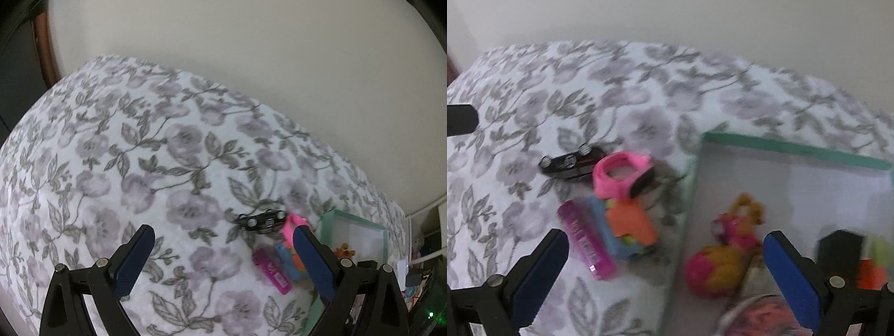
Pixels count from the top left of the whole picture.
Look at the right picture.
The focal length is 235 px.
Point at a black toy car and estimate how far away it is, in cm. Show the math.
Pixel: (571, 163)
Edges: (571, 152), (578, 181)
Size in the image = √((578 - 571)² + (181 - 152)²) = 30 px
Real size ≈ 2.8 cm
Depth = focal length · real size / size in the image = 235 · 2.8 / 30 = 21.9 cm
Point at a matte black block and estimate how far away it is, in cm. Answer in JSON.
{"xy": [839, 254], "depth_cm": 12.3}
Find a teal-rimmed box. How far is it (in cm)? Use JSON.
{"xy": [793, 146], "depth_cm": 19.7}
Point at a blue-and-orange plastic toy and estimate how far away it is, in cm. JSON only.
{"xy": [628, 231], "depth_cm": 17.7}
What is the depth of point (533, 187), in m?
0.23
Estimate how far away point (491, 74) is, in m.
0.42
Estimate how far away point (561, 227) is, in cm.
20.3
